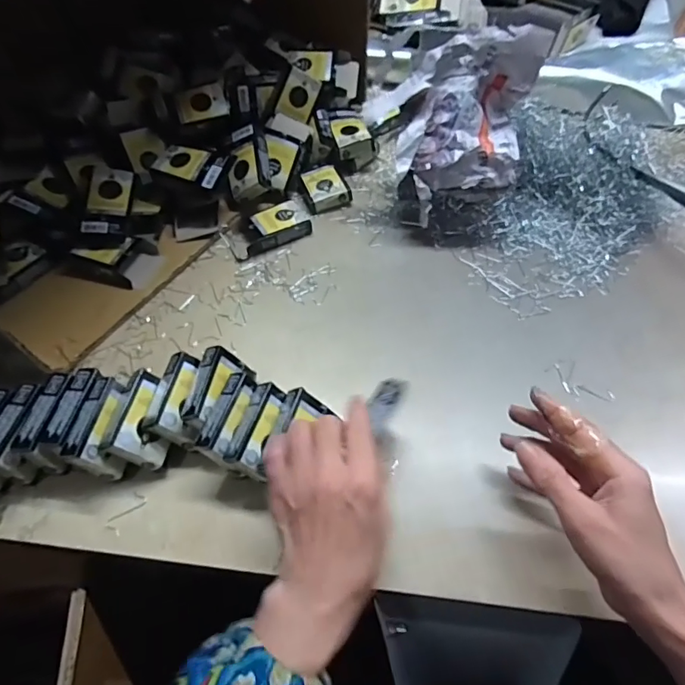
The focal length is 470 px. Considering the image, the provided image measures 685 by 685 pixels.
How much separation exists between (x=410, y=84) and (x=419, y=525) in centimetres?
44.5

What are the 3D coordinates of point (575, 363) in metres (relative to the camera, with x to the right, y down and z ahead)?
(0.227, 0.020, 0.454)

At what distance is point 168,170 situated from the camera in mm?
560

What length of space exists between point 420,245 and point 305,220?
14.4cm

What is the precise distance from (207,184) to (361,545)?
17.25 inches

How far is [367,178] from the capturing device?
0.650 meters

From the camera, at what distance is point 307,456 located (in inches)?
12.49

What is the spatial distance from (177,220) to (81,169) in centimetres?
12.8

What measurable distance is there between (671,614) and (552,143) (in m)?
0.495

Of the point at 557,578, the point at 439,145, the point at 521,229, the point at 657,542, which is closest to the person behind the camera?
the point at 657,542

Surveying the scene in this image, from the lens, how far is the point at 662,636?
268mm

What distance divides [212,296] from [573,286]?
400 mm

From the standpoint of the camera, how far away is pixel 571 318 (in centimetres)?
48.4

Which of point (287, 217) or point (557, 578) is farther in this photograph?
point (287, 217)

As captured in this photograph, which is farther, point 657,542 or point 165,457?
point 165,457

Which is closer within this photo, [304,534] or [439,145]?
[304,534]

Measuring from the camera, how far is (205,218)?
582 millimetres

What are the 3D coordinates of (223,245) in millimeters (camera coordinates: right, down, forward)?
(-148, -120, 577)

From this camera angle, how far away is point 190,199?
555mm

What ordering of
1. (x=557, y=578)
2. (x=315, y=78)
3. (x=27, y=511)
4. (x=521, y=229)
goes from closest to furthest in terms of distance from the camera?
(x=557, y=578) < (x=27, y=511) < (x=521, y=229) < (x=315, y=78)

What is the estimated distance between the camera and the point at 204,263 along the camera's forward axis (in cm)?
56.4

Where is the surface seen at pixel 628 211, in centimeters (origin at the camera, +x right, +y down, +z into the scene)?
(32.9, -15.0, 53.6)

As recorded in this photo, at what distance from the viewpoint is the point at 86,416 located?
384mm
